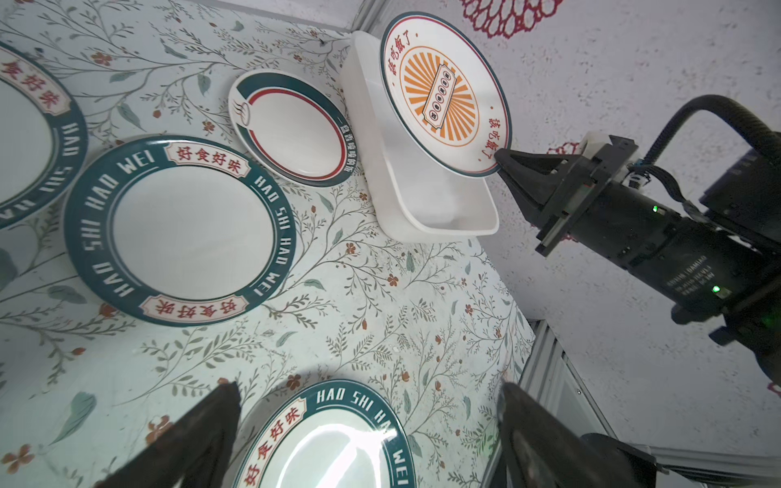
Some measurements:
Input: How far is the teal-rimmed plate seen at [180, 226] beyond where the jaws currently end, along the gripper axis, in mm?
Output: 172
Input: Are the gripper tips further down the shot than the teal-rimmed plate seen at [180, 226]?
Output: yes
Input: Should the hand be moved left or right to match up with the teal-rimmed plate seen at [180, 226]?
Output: left
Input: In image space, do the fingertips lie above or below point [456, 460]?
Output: above
